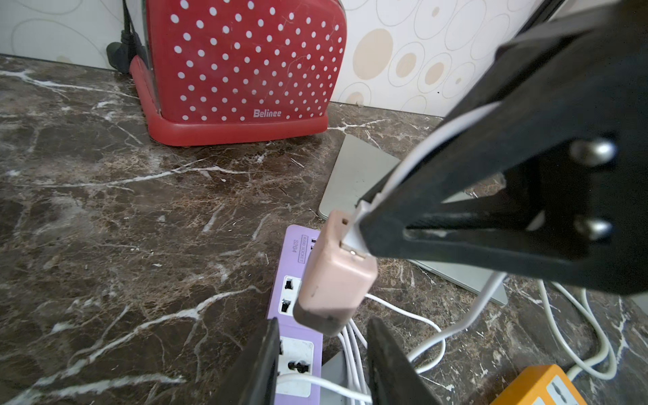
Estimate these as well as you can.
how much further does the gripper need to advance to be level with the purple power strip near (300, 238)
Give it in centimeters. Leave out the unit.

14.5

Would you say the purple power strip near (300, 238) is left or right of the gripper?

left

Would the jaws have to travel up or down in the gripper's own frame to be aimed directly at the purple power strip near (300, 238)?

down

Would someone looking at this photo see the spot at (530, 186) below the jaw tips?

no

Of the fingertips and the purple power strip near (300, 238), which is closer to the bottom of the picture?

the fingertips

